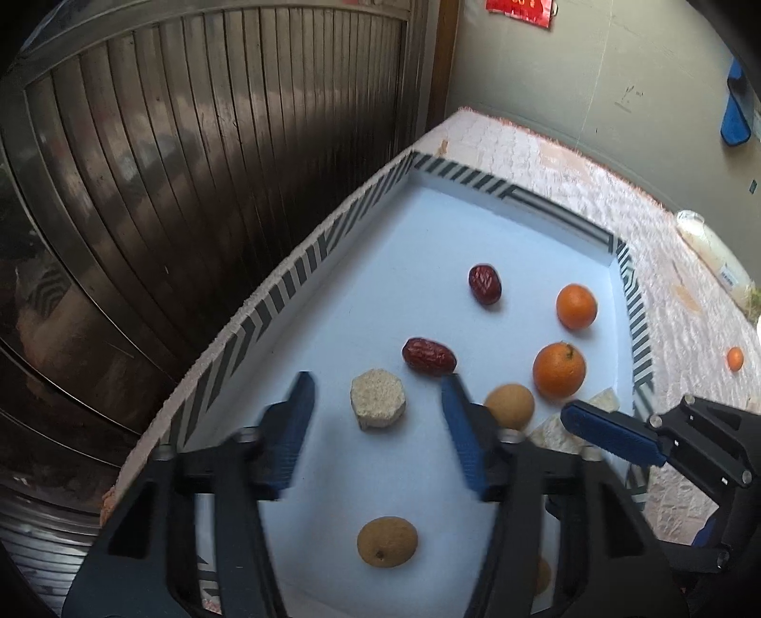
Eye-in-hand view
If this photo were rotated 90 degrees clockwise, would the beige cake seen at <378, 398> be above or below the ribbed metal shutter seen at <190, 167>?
Below.
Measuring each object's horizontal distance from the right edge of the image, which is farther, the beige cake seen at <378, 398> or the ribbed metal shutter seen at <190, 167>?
The ribbed metal shutter.
